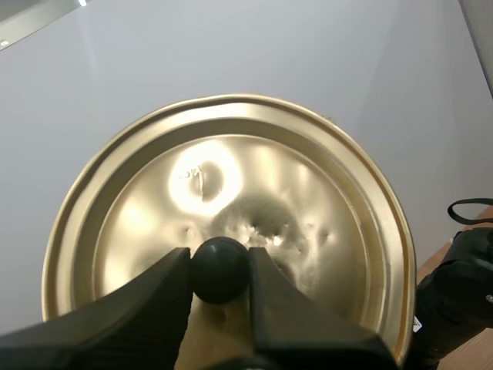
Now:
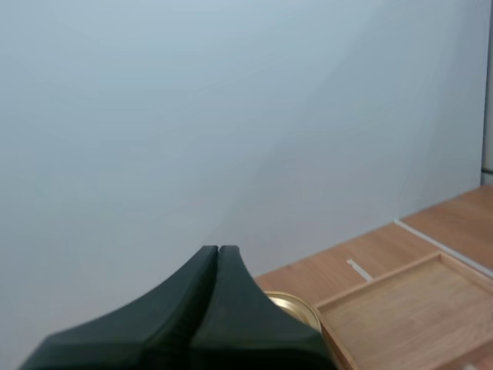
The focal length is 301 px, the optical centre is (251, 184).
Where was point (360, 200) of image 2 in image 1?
[412, 233]
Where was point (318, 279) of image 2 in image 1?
hidden
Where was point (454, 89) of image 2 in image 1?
[464, 107]
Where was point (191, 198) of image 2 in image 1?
hidden
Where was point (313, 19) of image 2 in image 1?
[322, 112]
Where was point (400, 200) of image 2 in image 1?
[450, 219]
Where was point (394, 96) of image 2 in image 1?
[411, 138]
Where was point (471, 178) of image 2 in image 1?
out of view
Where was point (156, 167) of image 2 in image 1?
hidden
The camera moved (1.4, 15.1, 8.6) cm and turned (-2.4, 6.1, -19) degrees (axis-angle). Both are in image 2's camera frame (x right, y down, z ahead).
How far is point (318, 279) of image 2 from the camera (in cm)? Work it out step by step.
In image 1: hidden, so can't triangulate
Depth ≈ 56.4 cm
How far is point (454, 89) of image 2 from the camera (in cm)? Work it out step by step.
In image 1: (464, 107)
Lens distortion: small
With the camera's turn undone = (464, 107) rotated by (2.4, -6.1, 19) degrees = (435, 164)
Parallax in y = 164 - 89 = 75 px
Pixels from centre = 164 - 184 = -20 px
Depth = (focal length * move down - pixels from centre * move ahead) / parallax = (301 * 15.1 - (-20) * 8.6) / 75 = (4545.1 - (-172)) / 75 = 4717.1 / 75 = 62.9 cm
